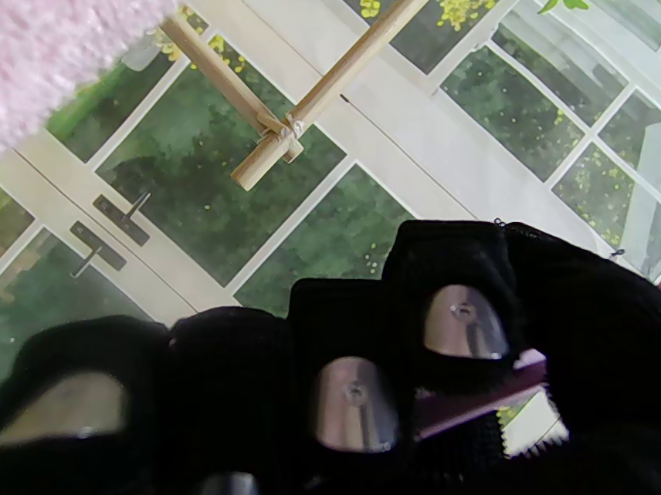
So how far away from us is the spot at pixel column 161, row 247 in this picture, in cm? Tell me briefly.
About 50 cm from the camera.

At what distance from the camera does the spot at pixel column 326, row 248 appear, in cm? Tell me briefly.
The spot at pixel column 326, row 248 sits about 50 cm away.

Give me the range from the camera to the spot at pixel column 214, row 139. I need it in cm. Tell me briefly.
Around 48 cm.

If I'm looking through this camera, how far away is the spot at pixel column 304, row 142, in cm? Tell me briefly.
49 cm.

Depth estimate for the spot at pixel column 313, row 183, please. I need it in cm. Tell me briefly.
The spot at pixel column 313, row 183 sits about 49 cm away.

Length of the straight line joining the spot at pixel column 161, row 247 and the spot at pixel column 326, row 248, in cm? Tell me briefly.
Approximately 19 cm.

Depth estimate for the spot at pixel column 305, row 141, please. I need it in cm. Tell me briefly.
Close to 49 cm.

